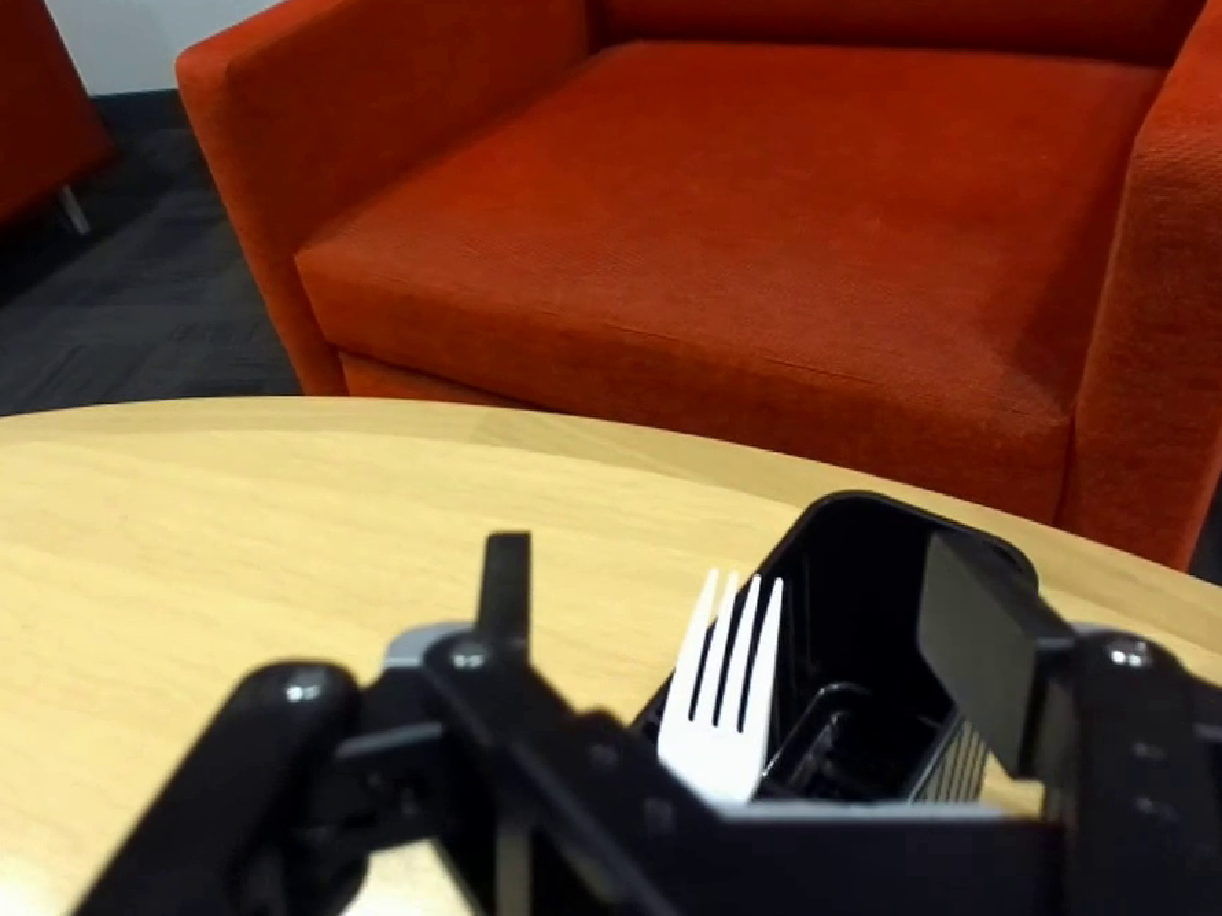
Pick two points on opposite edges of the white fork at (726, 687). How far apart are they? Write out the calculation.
Physical span ≈ 2.4 cm
Edges: (672, 678), (774, 695)
Span in pixels = √((774 − 672)² + (695 − 678)²) = 103 px
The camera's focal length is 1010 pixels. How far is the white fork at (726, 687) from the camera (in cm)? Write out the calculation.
Depth = focal length × physical span ÷ span in pixels = 1010 × 2.4 ÷ 103 = 23.5 cm
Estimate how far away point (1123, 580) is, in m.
0.384
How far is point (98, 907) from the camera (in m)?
0.083
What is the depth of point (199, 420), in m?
0.583
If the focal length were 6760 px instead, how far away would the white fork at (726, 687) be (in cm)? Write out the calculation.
Depth = focal length × physical span ÷ span in pixels = 6760 × 2.4 ÷ 103 = 157.5 cm
